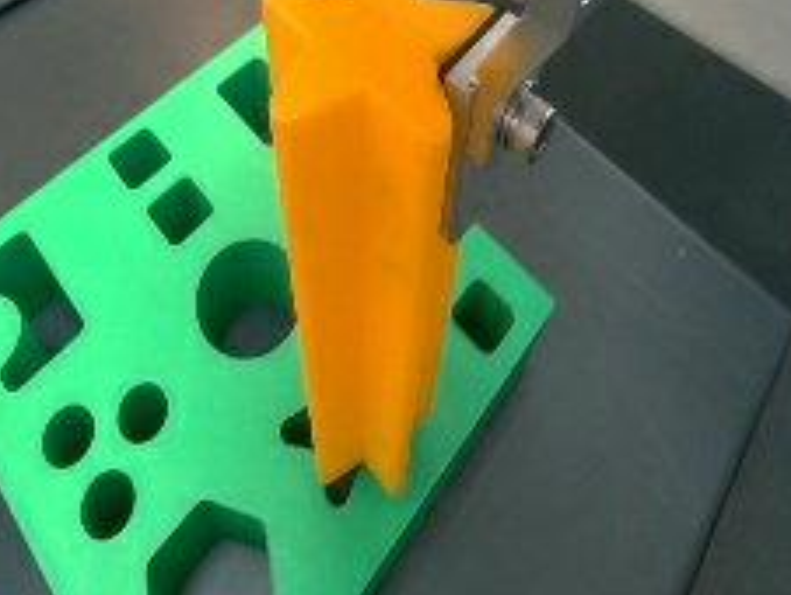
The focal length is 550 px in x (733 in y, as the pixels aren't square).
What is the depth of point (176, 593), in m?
0.252
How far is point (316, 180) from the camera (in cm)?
11.7
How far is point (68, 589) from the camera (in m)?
0.209
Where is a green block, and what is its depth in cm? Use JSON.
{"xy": [117, 351], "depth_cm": 25.3}
